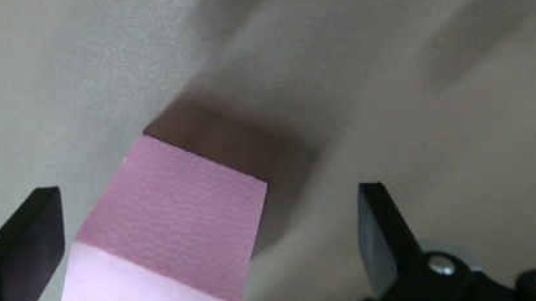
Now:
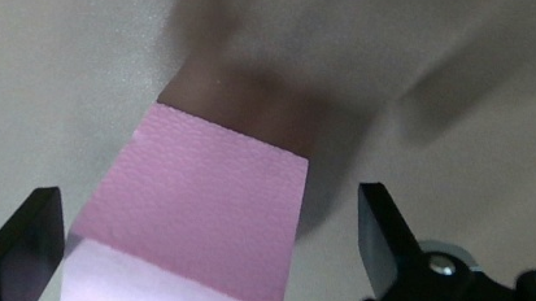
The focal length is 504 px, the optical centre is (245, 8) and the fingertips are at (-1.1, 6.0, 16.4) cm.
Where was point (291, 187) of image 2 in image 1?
[252, 206]
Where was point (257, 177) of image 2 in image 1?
[225, 197]
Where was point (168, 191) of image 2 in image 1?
[152, 208]
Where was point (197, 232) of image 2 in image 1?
[179, 243]
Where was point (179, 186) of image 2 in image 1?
[161, 204]
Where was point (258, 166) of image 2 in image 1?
[226, 188]
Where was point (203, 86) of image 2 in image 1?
[180, 123]
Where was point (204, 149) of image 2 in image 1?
[181, 174]
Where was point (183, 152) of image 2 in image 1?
[164, 176]
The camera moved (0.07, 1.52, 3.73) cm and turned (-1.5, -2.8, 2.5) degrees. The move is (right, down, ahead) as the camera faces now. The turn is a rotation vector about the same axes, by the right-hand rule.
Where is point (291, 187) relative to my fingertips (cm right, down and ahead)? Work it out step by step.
In image 1: (252, 206)
Lens distortion: small
Corrected for the turn = (252, 206) rotated by (1.5, 2.8, -2.5) degrees = (285, 190)
Shift in x = 285 − 291 = -6 px, too small to triangulate
Depth ≈ 16.2 cm
Right of the camera = (x − centre x) × depth / focal length = (291 − 245) × 16.2 / 504 = 1.5 cm
Down from the camera = (y − centre y) × depth / focal length = (187 − 8) × 16.2 / 504 = 5.8 cm
Offset = (right, down, depth) − fingertips = (1.5, 5.8, 16.2) − (-1.1, 6.0, 16.4) = (2.6, -0.2, -0.2) cm
Is that point where the fingertips would close? maybe
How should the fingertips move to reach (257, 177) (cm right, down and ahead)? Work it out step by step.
In image 1: (225, 197)
Lens distortion: small
Corrected for the turn = (225, 197) rotated by (1.5, 2.8, -2.5) degrees = (258, 182)
Shift in y = 182 − 177 = 5 px, too small to triangulate
Depth ≈ 16.1 cm
Right of the camera = (x − centre x) × depth / focal length = (257 − 245) × 16.1 / 504 = 0.4 cm
Down from the camera = (y − centre y) × depth / focal length = (177 − 8) × 16.1 / 504 = 5.4 cm
Offset = (right, down, depth) − fingertips = (0.4, 5.4, 16.1) − (-1.1, 6.0, 16.4) = (1.5, -0.6, -0.3) cm
Is that point where the fingertips would close? yes
